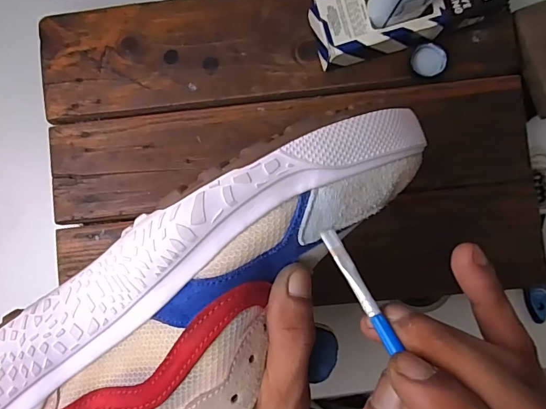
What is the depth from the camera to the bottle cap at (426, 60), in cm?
35.1
